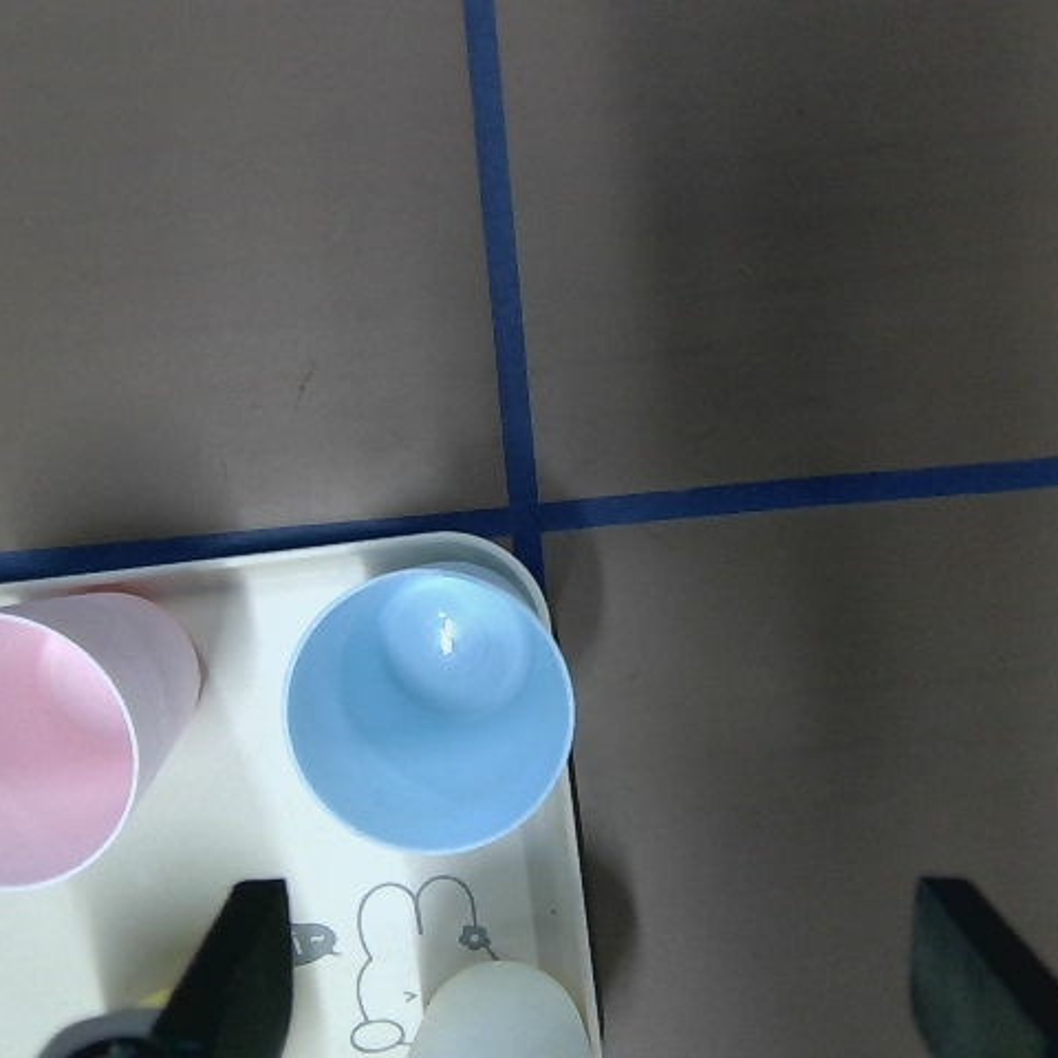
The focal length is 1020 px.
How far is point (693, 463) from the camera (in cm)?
32.9
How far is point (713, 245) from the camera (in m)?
0.321
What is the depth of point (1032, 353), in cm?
32.5
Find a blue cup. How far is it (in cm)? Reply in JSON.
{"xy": [430, 704], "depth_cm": 32.9}
